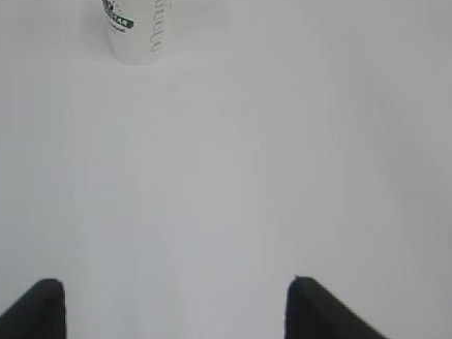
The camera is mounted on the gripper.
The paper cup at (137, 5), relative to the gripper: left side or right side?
left

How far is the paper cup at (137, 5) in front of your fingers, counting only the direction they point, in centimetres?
40.2 centimetres

